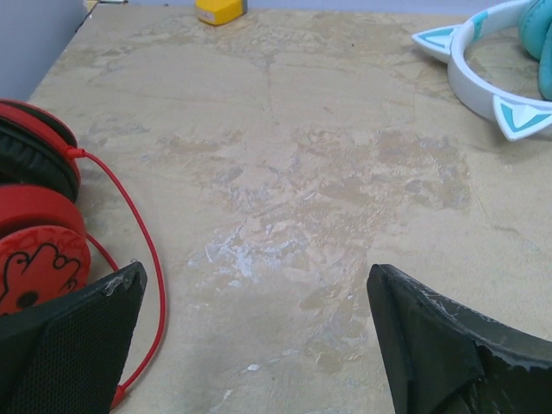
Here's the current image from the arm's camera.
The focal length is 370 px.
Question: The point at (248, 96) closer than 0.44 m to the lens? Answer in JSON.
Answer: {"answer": true}

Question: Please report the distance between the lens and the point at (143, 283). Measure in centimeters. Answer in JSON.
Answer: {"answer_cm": 15.0}

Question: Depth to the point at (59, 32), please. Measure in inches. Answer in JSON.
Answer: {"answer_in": 17.8}

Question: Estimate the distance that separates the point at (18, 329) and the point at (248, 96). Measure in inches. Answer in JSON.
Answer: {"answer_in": 11.9}

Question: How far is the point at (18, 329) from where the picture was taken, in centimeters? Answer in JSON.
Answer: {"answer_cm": 8.0}

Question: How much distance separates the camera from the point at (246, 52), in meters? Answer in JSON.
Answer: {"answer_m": 0.395}

